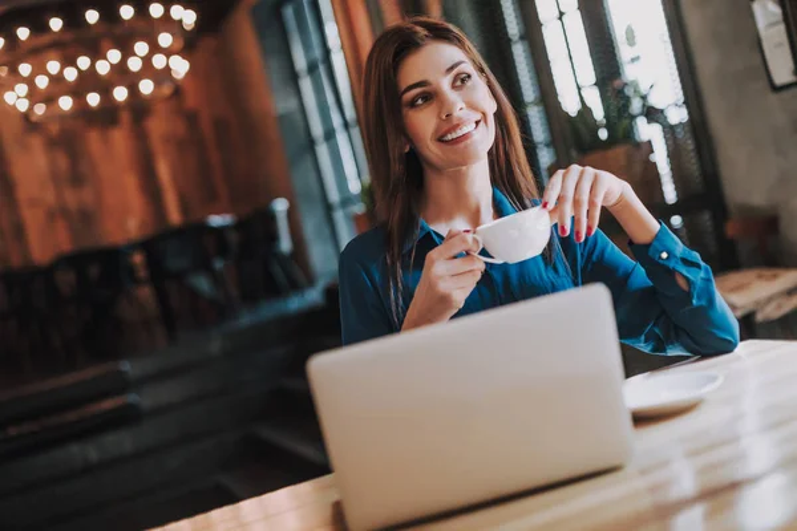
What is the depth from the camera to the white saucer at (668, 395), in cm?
109.6
